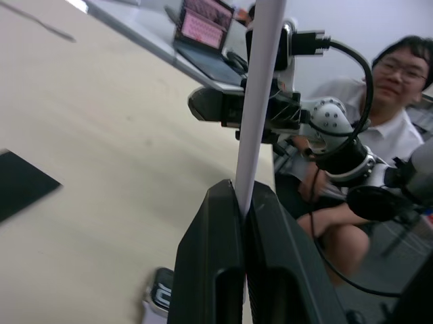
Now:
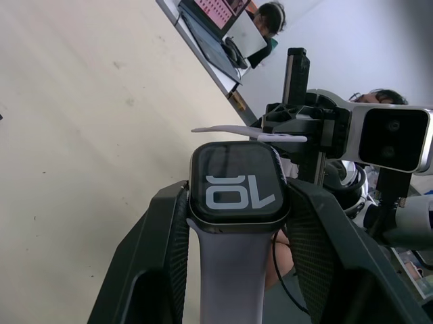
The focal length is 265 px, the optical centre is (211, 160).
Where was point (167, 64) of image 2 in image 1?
[171, 100]
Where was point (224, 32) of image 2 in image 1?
[221, 48]
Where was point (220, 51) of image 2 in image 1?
[223, 67]
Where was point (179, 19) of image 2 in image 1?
[177, 55]
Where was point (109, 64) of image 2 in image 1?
[121, 120]
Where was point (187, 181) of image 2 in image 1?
on the gripper
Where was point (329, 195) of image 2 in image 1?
on the gripper
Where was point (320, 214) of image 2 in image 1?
on the gripper
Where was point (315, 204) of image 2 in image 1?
on the gripper
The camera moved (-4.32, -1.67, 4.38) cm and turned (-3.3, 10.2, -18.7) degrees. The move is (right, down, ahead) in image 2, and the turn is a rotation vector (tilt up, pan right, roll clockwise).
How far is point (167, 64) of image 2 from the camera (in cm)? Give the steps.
Match in image 1: (171, 100)
Lens distortion: small
Without the rotation = (171, 100) rotated by (3.3, -10.2, 18.7) degrees = (146, 63)
Parallax in x = 146 - 167 = -21 px
Pixels from centre = 146 - 211 = -65 px
Depth = (focal length * move right - pixels from centre * move ahead) / parallax = (265 * (-4.32) - (-65) * 4.38) / (-21) = (-1144.8 - (-284.7)) / (-21) = -860.1 / (-21) = 41.0 cm
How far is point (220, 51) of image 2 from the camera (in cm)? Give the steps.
Match in image 1: (223, 67)
Lens distortion: small
Without the rotation = (223, 67) rotated by (3.3, -10.2, 18.7) degrees = (209, 51)
Parallax in x = 209 - 220 = -11 px
Pixels from centre = 209 - 211 = -2 px
Depth = (focal length * move right - pixels from centre * move ahead) / parallax = (265 * (-4.32) - (-2) * 4.38) / (-11) = (-1144.8 - (-8.76)) / (-11) = -1136.04 / (-11) = 103.3 cm
